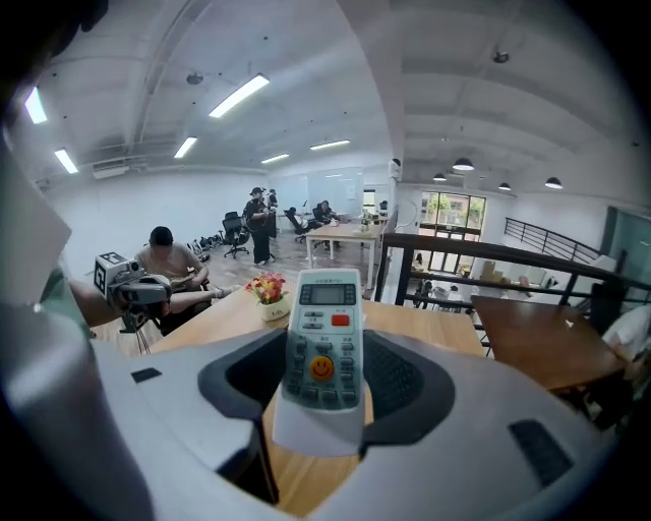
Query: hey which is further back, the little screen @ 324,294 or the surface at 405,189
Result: the surface at 405,189
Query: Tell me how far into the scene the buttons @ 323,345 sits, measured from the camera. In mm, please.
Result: 91 millimetres
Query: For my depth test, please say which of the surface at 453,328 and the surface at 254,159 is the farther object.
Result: the surface at 254,159
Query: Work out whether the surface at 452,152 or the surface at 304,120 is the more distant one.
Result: the surface at 452,152
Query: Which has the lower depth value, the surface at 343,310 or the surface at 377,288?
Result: the surface at 343,310
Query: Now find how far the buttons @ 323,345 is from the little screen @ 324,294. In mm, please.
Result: 35 millimetres
